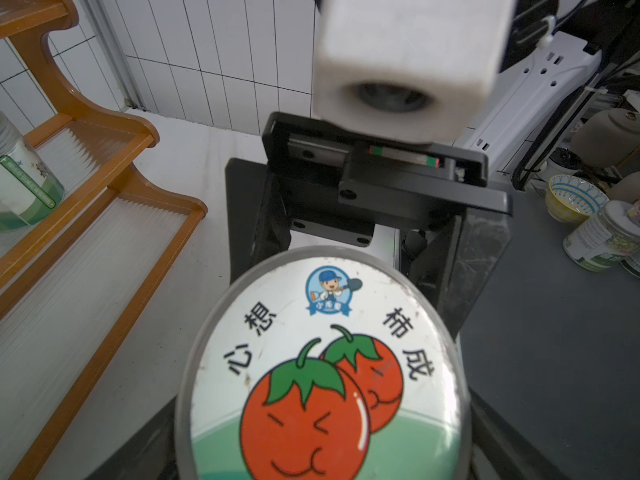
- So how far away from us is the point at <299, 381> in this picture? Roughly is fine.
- about 7 centimeters
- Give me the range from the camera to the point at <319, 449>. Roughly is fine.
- about 6 centimeters
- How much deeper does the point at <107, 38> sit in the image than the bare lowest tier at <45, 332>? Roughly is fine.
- about 24 centimeters
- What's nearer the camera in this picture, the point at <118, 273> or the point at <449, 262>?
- the point at <449, 262>
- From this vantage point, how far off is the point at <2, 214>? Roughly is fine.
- about 25 centimeters
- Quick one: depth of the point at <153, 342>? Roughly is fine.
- about 37 centimeters
